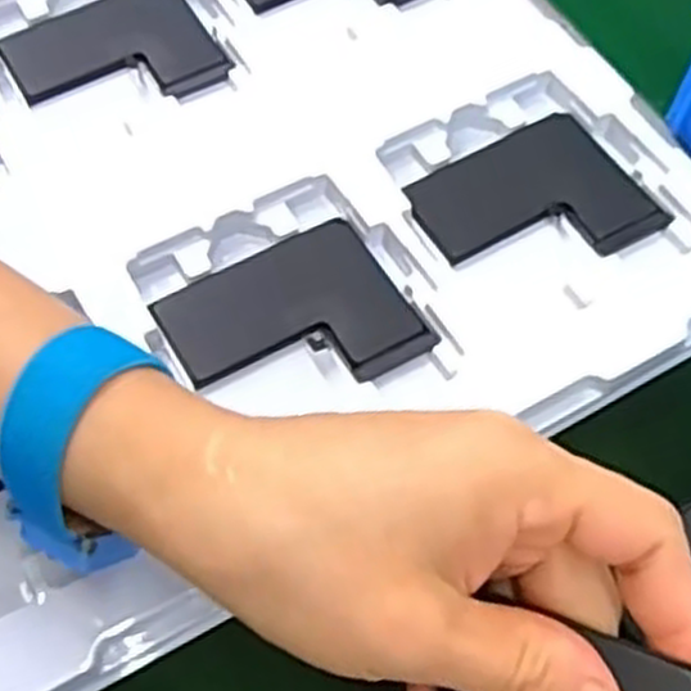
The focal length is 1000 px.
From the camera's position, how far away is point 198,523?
0.223 m

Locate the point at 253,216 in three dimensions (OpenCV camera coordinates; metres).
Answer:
(-0.033, -0.046, 0.352)

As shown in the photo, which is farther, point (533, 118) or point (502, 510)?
point (533, 118)

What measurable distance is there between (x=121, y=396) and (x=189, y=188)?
0.444 ft

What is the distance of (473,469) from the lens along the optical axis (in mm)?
219

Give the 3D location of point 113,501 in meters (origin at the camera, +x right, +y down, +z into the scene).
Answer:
(-0.054, 0.037, 0.231)

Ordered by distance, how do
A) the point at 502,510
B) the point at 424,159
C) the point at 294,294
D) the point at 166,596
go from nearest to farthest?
the point at 502,510
the point at 166,596
the point at 294,294
the point at 424,159

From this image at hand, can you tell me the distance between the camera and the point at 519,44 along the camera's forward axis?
0.399 m

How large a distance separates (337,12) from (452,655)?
27.9cm

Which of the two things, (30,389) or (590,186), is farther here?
(590,186)

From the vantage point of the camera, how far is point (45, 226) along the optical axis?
1.120ft

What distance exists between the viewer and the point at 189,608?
284mm

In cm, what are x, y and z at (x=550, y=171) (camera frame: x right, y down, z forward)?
(7.5, -6.4, 37.7)

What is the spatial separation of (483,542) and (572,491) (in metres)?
0.022

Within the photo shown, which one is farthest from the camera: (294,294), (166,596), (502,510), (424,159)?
(424,159)

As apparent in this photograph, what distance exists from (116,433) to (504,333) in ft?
0.502

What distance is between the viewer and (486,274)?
354 mm

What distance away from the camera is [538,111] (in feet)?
1.291

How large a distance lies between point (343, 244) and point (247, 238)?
0.034 meters

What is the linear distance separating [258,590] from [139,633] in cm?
7.8

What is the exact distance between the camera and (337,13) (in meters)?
0.408

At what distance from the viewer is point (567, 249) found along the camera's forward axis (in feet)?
1.192

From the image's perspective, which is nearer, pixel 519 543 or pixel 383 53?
pixel 519 543
